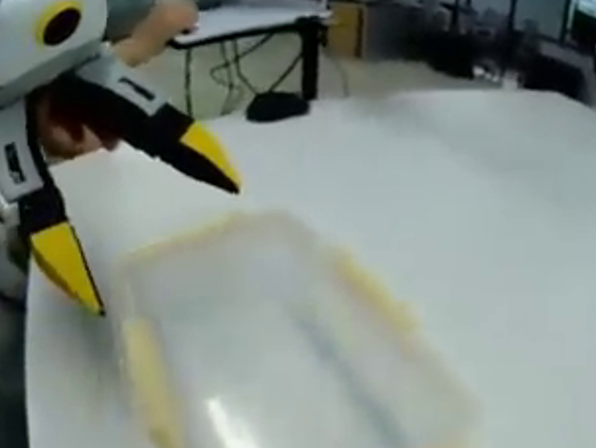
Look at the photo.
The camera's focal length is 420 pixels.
(1) Would you say the spot at [409, 56] or the spot at [425, 113] is farther from the camera? Return JSON.
Solution: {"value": "spot at [409, 56]"}
(2) The spot at [575, 364] is how far from the camera (cm)? Return JSON.
Solution: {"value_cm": 22.3}
(3) Report the depth value at the spot at [448, 370]. Use cm. Return JSON.
Solution: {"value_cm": 22.7}
